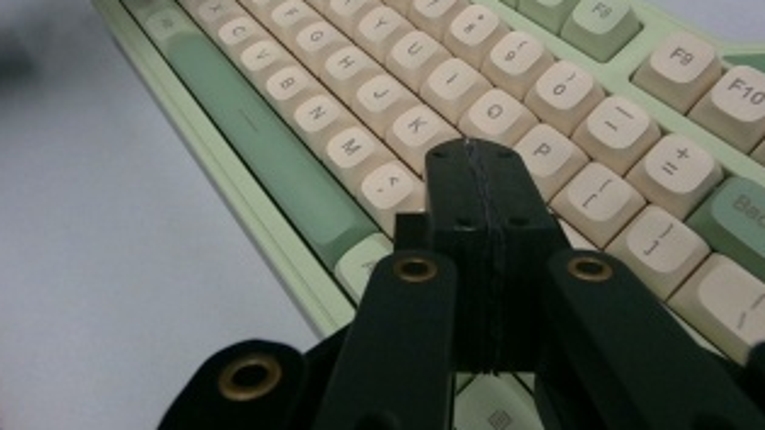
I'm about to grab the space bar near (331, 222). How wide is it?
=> 1.8 cm.
